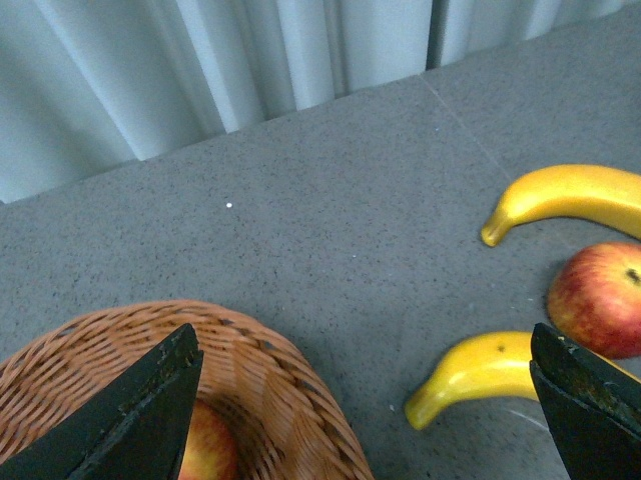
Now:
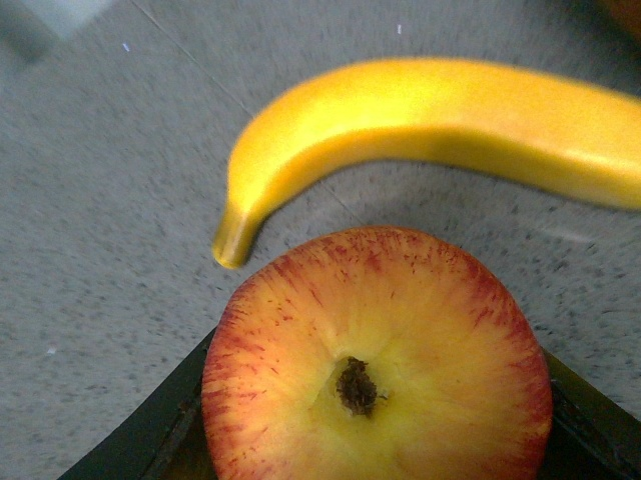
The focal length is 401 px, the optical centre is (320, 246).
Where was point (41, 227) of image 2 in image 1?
[352, 186]
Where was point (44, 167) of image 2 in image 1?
[356, 154]
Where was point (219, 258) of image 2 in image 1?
[487, 237]
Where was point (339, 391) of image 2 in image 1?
out of view
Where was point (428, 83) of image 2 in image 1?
[640, 187]
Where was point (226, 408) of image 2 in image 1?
moved
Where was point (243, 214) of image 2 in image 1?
[509, 218]
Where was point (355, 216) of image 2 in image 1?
[565, 243]
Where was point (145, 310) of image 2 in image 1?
[424, 251]
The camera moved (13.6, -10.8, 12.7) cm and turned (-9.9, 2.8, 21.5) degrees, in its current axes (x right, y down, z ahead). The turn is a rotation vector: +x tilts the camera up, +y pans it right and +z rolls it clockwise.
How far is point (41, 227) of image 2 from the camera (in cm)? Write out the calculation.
In image 1: (352, 186)
Lens distortion: small
Corrected for the turn = (352, 186) rotated by (9.9, -2.8, -21.5) degrees = (295, 110)
Disparity in x = 295 - 41 = 254 px
Pixels from centre = 295 - 320 = -25 px
Depth = (focal length × move right - pixels from centre × move ahead) / disparity = (401 × 13.6 - (-25) × 12.7) / 254 = (5453.6 - (-317.5)) / 254 = 5771.1 / 254 = 22.7 cm
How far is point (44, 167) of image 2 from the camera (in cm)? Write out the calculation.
In image 1: (356, 154)
Lens distortion: small
Corrected for the turn = (356, 154) rotated by (9.9, -2.8, -21.5) degrees = (287, 75)
Disparity in x = 287 - 44 = 243 px
Pixels from centre = 287 - 320 = -33 px
Depth = (focal length × move right - pixels from centre × move ahead) / disparity = (401 × 13.6 - (-33) × 12.7) / 243 = (5453.6 - (-419.1)) / 243 = 5872.7 / 243 = 24.2 cm
